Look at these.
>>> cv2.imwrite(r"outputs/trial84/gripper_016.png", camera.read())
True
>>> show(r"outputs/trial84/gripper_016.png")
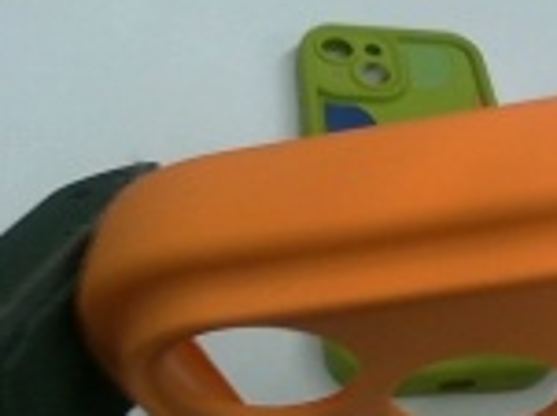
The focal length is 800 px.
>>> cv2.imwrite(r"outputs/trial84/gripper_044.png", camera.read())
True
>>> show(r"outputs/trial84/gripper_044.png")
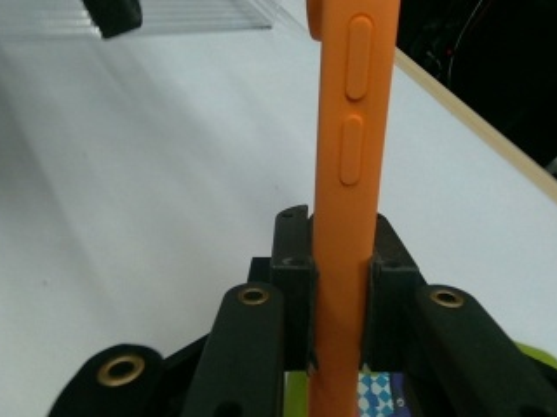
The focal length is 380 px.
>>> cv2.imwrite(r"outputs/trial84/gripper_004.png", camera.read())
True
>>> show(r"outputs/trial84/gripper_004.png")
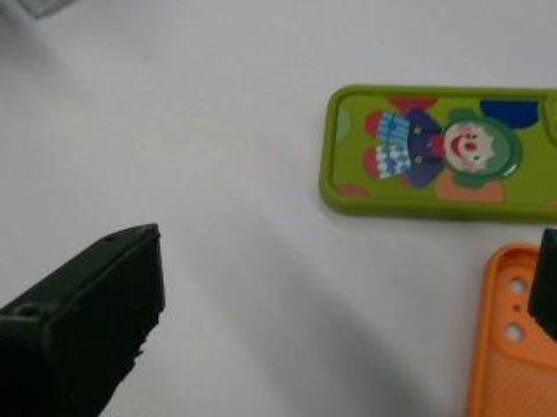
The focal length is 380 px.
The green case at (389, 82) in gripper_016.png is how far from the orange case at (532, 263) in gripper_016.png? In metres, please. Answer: 0.246 m
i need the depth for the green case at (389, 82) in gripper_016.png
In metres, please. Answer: 0.300 m
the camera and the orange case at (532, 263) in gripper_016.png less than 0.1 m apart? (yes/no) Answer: Yes
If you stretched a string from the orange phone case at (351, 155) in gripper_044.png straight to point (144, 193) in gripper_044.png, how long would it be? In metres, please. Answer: 0.146 m
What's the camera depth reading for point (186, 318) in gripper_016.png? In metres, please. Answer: 0.071 m
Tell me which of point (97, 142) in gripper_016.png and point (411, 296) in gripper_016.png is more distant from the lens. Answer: Point (97, 142) in gripper_016.png
